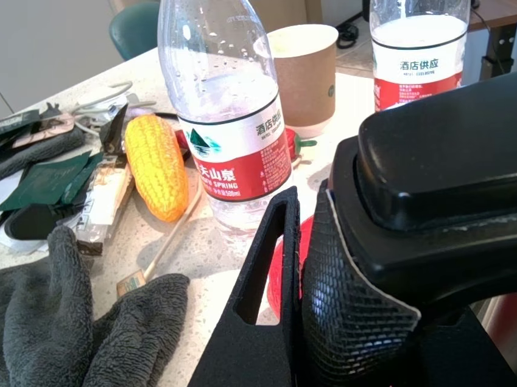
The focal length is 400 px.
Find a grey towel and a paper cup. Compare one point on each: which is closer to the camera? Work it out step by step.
Grey towel: pixel (32, 341), depth ≈ 22.6 cm
Paper cup: pixel (303, 73), depth ≈ 37.2 cm
Compare the depths: 22.6 < 37.2
Answer: grey towel
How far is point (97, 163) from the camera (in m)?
0.390
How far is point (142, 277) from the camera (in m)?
0.296
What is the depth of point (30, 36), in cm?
144.7
